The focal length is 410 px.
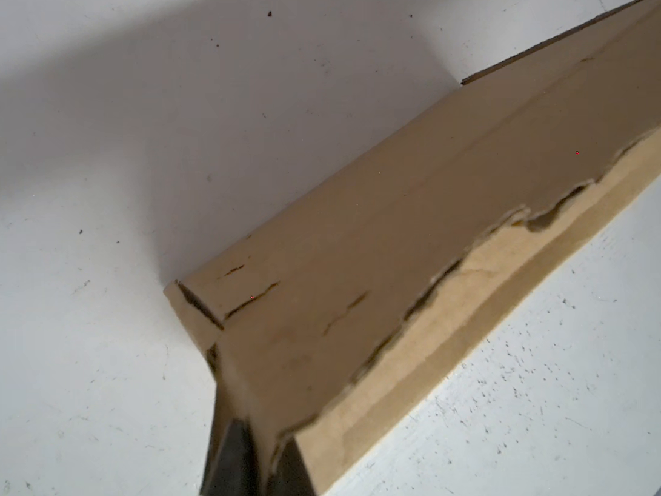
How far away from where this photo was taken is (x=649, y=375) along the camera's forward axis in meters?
0.418

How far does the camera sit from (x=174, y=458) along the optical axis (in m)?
0.260

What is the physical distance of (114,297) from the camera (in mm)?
248

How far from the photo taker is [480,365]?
0.352 m

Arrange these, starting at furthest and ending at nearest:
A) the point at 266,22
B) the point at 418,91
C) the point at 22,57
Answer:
the point at 418,91 > the point at 266,22 > the point at 22,57

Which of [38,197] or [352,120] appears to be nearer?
[38,197]

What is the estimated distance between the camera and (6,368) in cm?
22.3

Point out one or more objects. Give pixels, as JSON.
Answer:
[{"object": "box", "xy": [464, 224]}]

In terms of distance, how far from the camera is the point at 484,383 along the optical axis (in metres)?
0.353

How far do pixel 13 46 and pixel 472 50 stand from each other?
359mm

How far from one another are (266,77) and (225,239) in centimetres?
11.7

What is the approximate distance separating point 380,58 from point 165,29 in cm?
17.1

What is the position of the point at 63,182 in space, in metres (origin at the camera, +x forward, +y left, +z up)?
(0.237, 0.173, 0.039)

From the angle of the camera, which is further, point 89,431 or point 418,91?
point 418,91

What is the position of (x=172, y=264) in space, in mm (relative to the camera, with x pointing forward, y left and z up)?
(262, 107, -10)

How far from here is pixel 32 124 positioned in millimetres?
230

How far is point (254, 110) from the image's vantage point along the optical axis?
28.9 centimetres

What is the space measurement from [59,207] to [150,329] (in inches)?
3.71
